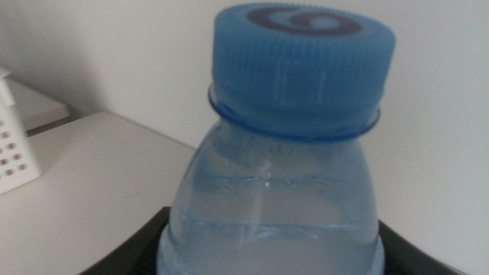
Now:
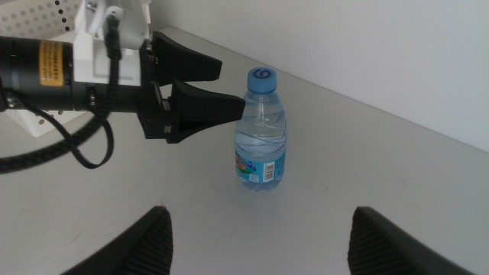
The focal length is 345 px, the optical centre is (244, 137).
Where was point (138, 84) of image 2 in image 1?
moved
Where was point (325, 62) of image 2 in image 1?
hidden
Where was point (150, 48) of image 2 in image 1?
moved
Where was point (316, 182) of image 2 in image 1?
out of view
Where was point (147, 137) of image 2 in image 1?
moved
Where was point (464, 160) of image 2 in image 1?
out of view
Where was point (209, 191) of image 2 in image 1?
out of view
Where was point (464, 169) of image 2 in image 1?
out of view
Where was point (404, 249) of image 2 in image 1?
on the gripper
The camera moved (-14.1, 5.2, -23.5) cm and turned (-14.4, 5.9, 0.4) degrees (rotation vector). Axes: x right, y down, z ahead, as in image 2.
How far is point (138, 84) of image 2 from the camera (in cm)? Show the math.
Match in image 1: it moved, so can't triangulate
Depth ≈ 27.5 cm
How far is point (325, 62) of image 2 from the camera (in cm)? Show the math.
Match in image 1: hidden, so can't triangulate
Depth ≈ 60.5 cm
